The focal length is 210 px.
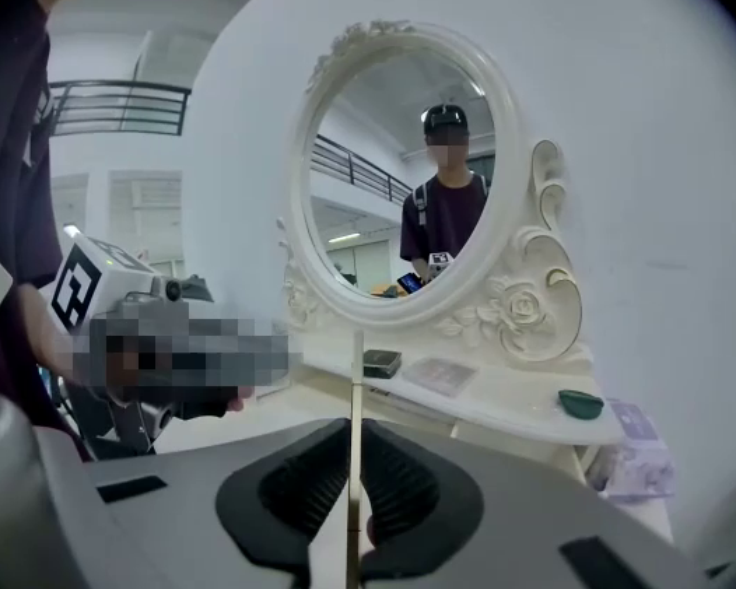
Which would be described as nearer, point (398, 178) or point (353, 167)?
point (353, 167)

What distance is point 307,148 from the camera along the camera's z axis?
20.28 inches

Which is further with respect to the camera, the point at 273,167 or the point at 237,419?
the point at 273,167

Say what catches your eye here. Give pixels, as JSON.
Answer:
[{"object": "thin stick", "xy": [354, 396]}]

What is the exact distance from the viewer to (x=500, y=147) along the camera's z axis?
257 mm

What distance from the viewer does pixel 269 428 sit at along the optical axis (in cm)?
30.1

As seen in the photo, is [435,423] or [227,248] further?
[227,248]

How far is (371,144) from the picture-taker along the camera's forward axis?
143.24 inches

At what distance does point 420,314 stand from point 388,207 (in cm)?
451.7

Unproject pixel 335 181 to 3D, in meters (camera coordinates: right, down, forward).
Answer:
(-0.598, -2.152, 3.768)

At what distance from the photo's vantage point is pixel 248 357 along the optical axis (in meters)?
0.120

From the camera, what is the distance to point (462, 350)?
0.327m

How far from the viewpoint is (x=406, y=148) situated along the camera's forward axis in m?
3.948

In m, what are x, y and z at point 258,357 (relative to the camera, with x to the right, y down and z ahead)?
(-0.072, 0.040, 0.124)

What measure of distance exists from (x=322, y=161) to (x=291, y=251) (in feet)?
12.355

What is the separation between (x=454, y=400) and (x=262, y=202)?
28.74 inches

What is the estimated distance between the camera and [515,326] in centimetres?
26.3

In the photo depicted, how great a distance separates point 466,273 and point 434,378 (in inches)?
6.24
